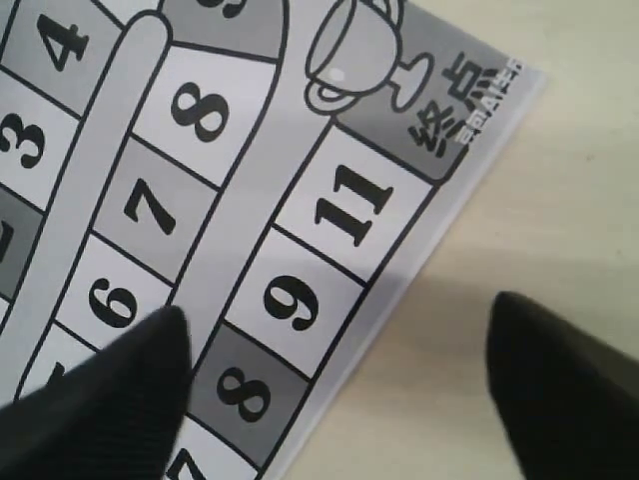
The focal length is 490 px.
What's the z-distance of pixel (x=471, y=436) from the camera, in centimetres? around 19 cm
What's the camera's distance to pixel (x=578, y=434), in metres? around 0.08 m
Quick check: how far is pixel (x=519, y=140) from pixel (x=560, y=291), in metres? around 0.05 m
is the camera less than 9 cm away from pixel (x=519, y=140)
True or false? false
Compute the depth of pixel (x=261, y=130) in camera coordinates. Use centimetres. around 19 cm
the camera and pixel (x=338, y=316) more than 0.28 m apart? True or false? false
